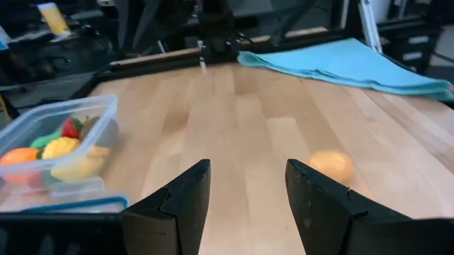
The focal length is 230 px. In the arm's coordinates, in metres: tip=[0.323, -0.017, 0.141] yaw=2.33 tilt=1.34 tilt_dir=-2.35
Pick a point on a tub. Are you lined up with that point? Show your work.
Tub: pixel (54, 148)
Going straight down, the gripper lands: below the picture
Gap right in the picture ≈ -0.287 m
Gap up in the picture ≈ 0.187 m
Picture right, in the arm's axes = (cos(yaw), sin(yaw)) = (cos(2.33), sin(2.33)) = (-0.688, 0.725)
Picture up, in the arm's axes = (-sin(yaw), cos(yaw)) = (-0.725, -0.688)
Move = gap right × picture right + gap up × picture up = -0.287 × (-0.688, 0.725) + 0.187 × (-0.725, -0.688) = (0.062, -0.337) m
Target = tip + move = (0.323, -0.017) + (0.062, -0.337) = (0.385, -0.354) m
Distance to move = √(0.062² + (-0.337)²) = 0.343 m
Lined up (within 0.02 m)? 0.343 ≥ 0.02, so no
